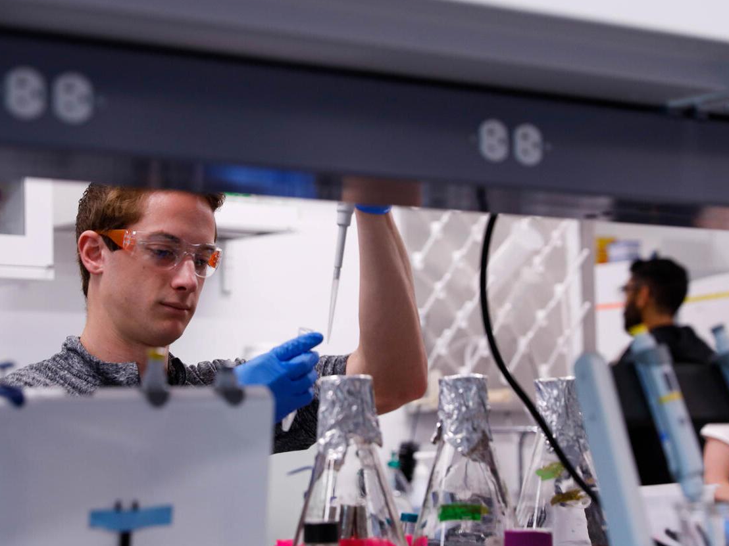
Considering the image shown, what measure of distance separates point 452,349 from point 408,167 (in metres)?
3.50

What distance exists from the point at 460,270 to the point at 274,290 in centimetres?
69

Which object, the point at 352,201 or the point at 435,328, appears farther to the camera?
the point at 435,328

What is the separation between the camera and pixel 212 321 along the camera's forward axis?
167 inches

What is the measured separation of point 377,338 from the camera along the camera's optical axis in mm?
2330

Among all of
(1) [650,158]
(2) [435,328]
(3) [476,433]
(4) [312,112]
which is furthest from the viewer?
(2) [435,328]

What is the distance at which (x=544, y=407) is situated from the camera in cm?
151

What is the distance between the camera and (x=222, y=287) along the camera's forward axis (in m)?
4.27

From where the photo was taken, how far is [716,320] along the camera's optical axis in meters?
5.80

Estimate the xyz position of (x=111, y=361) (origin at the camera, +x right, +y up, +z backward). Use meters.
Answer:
(-0.48, -0.17, -2.35)

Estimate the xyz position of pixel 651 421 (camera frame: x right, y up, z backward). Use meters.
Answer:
(0.25, -0.13, -1.09)

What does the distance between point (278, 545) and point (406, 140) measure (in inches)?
25.4

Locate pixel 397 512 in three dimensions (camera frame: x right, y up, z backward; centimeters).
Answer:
(4, -26, -134)

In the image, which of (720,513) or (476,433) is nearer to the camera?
(720,513)

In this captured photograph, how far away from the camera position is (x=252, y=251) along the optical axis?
439 cm

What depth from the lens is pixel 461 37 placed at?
3.33 ft

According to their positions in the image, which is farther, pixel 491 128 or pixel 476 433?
pixel 476 433

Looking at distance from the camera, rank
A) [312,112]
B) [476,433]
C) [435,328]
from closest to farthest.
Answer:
[312,112]
[476,433]
[435,328]

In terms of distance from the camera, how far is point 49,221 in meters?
3.43

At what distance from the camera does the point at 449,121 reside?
3.59 ft

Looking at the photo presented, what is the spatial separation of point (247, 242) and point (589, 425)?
343 centimetres

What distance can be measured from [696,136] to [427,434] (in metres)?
3.44

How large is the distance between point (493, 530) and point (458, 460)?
0.29 ft
